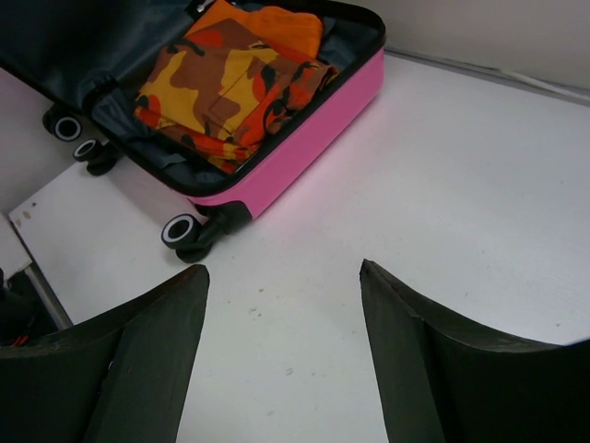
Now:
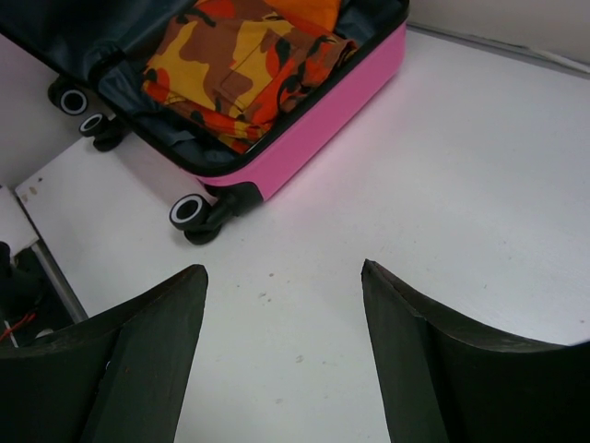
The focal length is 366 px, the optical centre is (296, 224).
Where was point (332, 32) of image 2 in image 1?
[315, 59]
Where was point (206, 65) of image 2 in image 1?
[196, 92]
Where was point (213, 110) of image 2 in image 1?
[202, 133]
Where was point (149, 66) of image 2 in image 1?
[141, 93]
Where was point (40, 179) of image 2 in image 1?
[33, 204]
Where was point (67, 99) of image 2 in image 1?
[62, 126]
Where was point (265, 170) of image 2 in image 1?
[253, 189]
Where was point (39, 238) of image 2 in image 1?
[32, 261]
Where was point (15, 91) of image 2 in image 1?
[10, 120]
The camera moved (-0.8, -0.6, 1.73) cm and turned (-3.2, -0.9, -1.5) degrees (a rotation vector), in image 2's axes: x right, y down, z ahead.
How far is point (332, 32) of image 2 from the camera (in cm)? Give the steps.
Same point in image 1: (315, 59)
Lens distortion: small
Without the rotation = (315, 59) rotated by (3.2, 0.9, 1.5) degrees = (326, 34)
Shift in x = 326 − 332 = -6 px, too small to triangulate
Depth ≈ 58.1 cm
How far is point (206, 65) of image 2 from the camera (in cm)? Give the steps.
Same point in image 1: (196, 92)
Lens distortion: small
Without the rotation = (196, 92) rotated by (3.2, 0.9, 1.5) degrees = (204, 66)
Shift in x = 204 − 206 = -2 px, too small to triangulate
Depth ≈ 52.1 cm
